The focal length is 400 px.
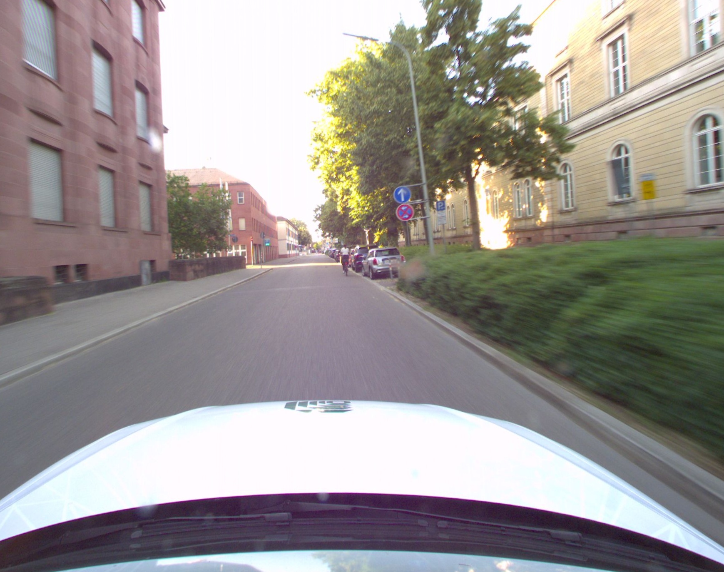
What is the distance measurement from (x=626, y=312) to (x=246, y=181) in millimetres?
45382

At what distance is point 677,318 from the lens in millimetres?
3775

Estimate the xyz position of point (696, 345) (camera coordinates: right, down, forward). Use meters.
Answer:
(2.42, 0.40, 3.37)

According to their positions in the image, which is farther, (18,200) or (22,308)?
(18,200)

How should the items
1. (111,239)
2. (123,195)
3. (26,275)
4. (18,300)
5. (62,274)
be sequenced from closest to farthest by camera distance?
1. (18,300)
2. (26,275)
3. (62,274)
4. (111,239)
5. (123,195)

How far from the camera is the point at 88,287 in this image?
1234 cm

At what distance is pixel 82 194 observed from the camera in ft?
39.9

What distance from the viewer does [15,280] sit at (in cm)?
835

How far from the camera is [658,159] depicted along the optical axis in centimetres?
2309

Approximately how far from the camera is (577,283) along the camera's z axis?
225 inches

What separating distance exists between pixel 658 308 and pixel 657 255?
6.37ft

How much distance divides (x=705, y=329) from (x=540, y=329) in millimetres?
2136

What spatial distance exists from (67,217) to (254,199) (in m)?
37.4

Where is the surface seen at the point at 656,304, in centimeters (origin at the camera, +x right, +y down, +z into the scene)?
(255, 13, 397)

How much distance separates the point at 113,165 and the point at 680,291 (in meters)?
17.2

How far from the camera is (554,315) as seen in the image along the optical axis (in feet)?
18.1

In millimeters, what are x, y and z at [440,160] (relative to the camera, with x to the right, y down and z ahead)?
(2653, -4367, 14232)

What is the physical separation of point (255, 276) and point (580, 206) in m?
22.7

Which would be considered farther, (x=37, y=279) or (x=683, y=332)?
(x=37, y=279)

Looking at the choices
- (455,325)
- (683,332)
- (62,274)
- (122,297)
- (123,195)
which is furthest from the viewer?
(123,195)

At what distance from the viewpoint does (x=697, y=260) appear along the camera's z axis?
5075mm

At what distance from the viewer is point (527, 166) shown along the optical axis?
1821cm

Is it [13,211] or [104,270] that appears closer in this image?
[13,211]
